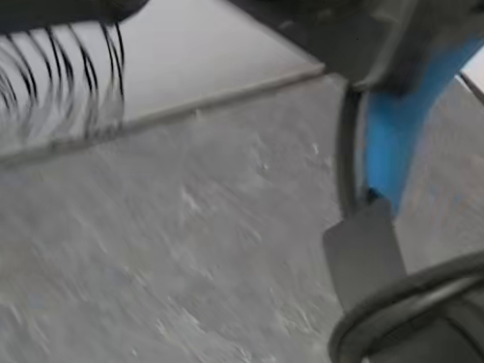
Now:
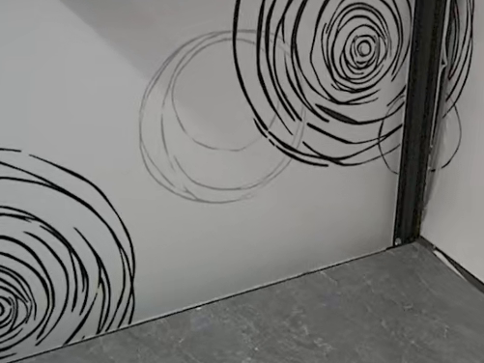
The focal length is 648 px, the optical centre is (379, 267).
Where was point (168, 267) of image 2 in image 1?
[159, 59]
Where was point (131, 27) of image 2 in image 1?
out of view
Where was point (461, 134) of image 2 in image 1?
out of view
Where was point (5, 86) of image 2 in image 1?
out of view
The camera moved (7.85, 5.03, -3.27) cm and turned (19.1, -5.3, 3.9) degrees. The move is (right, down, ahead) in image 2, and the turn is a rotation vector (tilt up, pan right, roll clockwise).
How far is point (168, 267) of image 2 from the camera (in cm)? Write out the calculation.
Same point in image 1: (159, 59)
Lens distortion: small, but non-square pixels can throw off triangulation
Estimated depth ~ 78.8 cm
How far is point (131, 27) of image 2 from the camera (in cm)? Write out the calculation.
Same point in image 1: out of view, so can't triangulate
Estimated depth ~ 65.1 cm
